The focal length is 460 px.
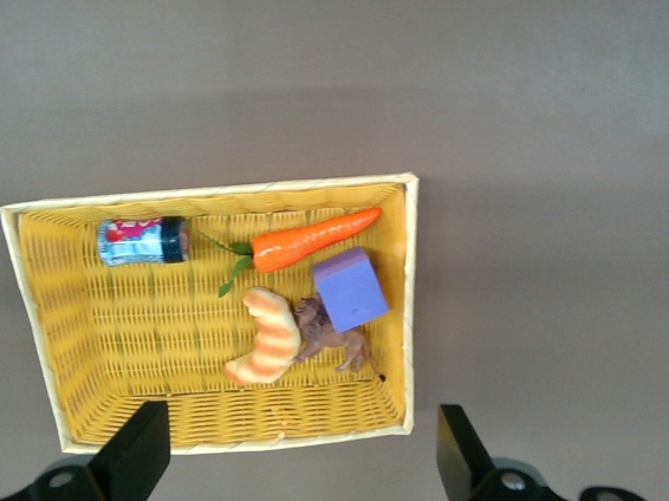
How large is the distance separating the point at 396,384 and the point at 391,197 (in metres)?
0.21

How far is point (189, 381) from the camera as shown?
0.55m

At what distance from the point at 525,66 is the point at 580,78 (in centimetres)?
6.4

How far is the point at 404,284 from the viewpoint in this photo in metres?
0.46

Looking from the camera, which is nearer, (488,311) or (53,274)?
(53,274)

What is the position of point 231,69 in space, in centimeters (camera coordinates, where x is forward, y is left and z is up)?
(46.2, 10.5, 18.4)

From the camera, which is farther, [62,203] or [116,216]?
[116,216]

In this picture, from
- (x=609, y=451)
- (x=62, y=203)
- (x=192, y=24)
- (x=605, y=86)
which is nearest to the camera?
(x=62, y=203)

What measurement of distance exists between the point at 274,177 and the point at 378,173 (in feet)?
0.37

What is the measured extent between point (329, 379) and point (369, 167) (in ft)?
0.85

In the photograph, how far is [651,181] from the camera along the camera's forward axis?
51.9 cm

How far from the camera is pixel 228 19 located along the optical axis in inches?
17.73

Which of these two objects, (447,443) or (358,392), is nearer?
(447,443)

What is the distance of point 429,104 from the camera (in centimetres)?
48.3

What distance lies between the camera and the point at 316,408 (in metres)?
0.54

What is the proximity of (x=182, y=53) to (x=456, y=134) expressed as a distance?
0.30 meters

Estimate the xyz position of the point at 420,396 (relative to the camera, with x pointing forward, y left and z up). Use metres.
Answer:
(0.574, -0.108, -0.184)

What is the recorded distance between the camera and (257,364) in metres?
0.51

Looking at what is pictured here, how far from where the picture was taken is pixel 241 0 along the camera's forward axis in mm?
447

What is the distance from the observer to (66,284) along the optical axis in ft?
1.60

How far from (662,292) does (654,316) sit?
3.2 centimetres

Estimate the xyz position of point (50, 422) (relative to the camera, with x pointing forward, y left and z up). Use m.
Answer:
(0.555, 0.345, -0.209)

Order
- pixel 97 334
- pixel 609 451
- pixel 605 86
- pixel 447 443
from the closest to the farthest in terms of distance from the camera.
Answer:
pixel 447 443
pixel 605 86
pixel 97 334
pixel 609 451
